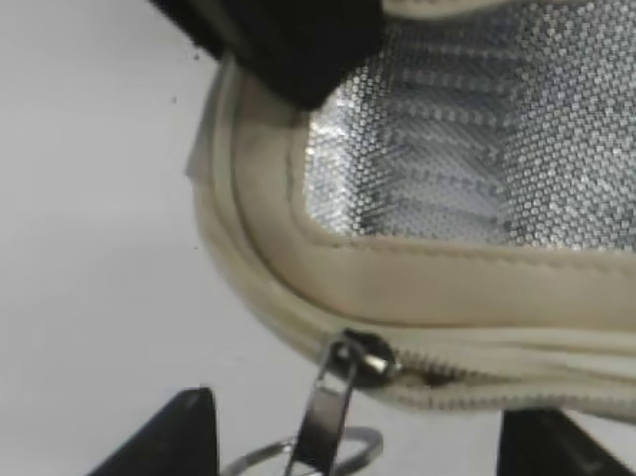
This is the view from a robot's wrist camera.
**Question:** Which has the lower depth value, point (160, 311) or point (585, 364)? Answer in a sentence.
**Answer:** I'd say point (585, 364).

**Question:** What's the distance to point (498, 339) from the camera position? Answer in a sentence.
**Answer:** I'd say 0.106 m.

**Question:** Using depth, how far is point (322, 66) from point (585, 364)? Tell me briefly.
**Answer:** Around 0.060 m.

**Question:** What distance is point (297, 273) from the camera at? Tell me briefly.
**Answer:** About 0.118 m from the camera.

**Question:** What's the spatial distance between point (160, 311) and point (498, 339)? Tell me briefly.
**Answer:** 0.211 m or so.

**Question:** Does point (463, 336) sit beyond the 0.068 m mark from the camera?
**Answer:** Yep

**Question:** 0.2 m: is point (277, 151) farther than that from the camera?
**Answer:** Nope

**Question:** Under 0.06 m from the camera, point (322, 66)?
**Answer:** Nope

